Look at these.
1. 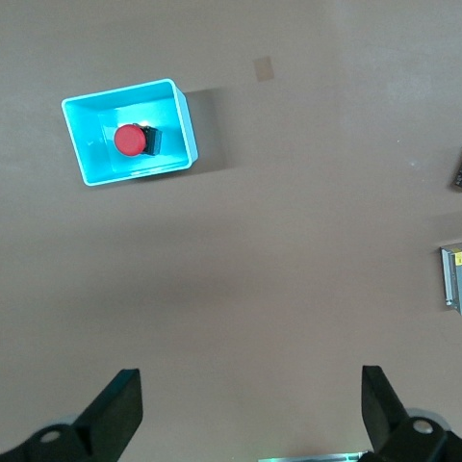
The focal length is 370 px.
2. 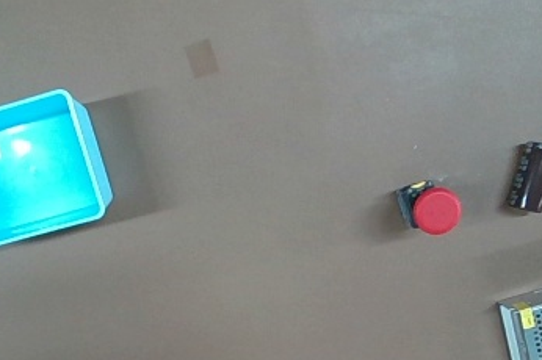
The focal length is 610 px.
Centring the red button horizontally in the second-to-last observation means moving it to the right.
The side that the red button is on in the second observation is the right.
